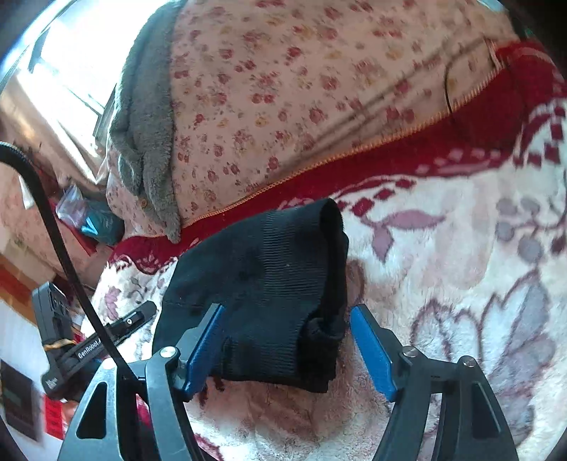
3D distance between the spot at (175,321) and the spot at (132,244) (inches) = 24
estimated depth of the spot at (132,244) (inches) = 25
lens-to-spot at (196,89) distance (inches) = 14
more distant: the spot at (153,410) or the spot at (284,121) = spot at (284,121)
